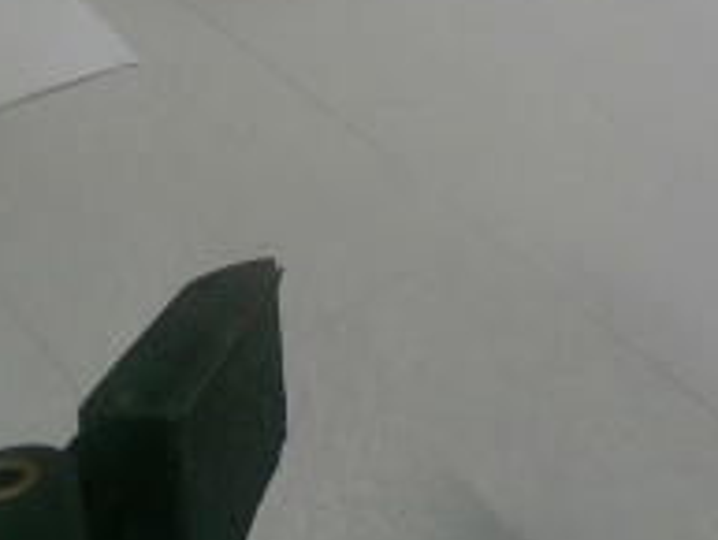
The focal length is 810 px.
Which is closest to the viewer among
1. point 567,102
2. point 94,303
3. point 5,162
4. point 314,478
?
point 314,478

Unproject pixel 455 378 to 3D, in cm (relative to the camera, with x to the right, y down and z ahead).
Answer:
(2.0, 2.2, 16.3)

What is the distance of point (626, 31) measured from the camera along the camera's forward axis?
0.818 ft

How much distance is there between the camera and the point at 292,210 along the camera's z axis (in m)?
0.20

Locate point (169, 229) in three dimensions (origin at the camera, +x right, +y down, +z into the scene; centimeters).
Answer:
(-4.2, -0.9, 19.0)

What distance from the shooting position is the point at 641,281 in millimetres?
181

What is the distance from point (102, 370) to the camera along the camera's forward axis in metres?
0.16

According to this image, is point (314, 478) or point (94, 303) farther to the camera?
point (94, 303)

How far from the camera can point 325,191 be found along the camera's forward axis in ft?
0.65

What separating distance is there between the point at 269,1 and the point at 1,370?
5.63 inches

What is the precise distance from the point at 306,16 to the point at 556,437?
6.10 inches

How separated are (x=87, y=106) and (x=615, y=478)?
0.16 meters

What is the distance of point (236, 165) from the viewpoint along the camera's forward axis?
204 millimetres

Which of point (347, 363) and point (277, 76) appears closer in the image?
point (347, 363)

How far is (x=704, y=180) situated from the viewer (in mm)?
203

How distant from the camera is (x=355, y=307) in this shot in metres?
0.18

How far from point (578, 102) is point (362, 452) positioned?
125mm

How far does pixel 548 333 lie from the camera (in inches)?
6.71

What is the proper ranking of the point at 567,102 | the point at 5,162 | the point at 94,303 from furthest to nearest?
1. the point at 567,102
2. the point at 5,162
3. the point at 94,303

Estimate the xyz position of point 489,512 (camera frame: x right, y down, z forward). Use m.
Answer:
(0.024, 0.044, 0.144)

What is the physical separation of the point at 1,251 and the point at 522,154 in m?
0.12

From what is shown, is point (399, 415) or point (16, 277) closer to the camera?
point (399, 415)
